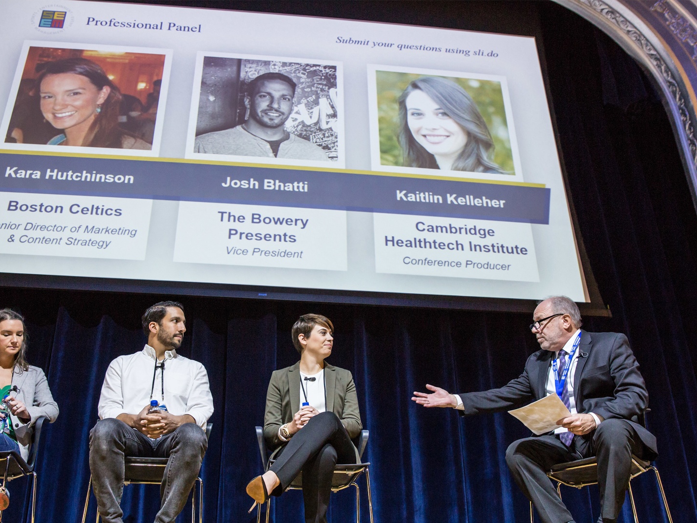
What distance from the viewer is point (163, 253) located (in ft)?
11.1

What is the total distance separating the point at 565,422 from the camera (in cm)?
239

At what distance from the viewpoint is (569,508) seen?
3.59m

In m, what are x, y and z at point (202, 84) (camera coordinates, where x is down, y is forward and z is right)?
(-1.00, 3.92, -0.82)

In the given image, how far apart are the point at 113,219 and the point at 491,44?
2.59 m

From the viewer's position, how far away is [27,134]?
3644 millimetres

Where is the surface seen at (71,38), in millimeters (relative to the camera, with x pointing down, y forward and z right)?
(-1278, 3973, -1586)

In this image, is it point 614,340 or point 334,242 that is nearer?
point 614,340

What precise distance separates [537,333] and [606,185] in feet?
7.01

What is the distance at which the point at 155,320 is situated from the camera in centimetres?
300

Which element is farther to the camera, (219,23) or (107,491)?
(219,23)

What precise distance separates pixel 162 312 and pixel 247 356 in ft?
2.45

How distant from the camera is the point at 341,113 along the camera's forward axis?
156 inches

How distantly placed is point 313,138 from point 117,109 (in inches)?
42.6

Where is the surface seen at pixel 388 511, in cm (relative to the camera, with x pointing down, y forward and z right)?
(125, 349, 20)

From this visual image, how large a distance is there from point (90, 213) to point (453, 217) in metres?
1.85

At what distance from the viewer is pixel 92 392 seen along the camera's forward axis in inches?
138

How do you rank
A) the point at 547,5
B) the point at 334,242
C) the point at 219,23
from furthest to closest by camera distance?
the point at 547,5
the point at 219,23
the point at 334,242

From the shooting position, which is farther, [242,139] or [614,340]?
[242,139]

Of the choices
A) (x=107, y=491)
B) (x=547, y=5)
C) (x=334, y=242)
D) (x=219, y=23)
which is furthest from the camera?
(x=547, y=5)

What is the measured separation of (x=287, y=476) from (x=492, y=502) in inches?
62.3

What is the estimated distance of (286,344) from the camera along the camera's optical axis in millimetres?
3787

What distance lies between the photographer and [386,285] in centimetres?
346
